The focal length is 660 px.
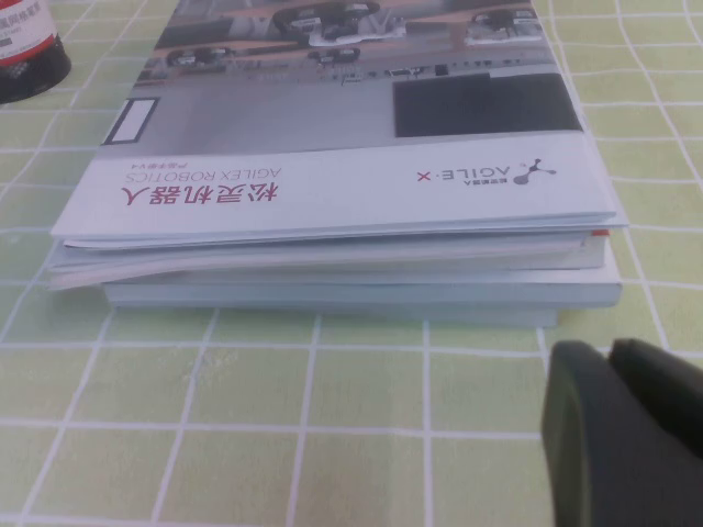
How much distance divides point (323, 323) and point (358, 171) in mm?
69

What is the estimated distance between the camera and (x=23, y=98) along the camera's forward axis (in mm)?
466

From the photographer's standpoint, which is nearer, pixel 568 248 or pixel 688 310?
pixel 568 248

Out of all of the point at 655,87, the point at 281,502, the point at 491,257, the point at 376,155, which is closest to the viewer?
the point at 281,502

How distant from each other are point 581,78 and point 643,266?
0.585 ft

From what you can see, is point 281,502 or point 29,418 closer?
point 281,502

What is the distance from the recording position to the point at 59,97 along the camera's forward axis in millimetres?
466

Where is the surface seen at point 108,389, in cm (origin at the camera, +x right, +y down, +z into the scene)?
(-9.7, 4.9, 27.6)

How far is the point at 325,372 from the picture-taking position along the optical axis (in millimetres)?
273

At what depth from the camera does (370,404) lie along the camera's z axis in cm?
26.0

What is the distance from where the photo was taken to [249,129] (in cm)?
30.4

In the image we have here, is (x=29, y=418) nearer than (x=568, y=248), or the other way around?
(x=568, y=248)

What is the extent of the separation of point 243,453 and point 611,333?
157mm

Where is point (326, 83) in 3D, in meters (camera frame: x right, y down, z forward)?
(-0.008, -0.092, 0.328)

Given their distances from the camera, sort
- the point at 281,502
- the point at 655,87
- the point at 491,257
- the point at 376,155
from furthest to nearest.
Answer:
the point at 655,87, the point at 376,155, the point at 491,257, the point at 281,502

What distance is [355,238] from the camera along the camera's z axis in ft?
0.83

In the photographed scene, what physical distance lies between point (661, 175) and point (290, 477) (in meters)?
0.25

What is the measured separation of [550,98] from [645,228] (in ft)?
0.27

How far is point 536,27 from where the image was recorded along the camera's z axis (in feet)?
1.13

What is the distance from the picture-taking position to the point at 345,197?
26.2 centimetres

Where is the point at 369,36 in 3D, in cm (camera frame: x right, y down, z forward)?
(1.5, -12.7, 36.0)

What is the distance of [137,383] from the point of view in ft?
0.91

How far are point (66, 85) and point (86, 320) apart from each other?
0.25 m
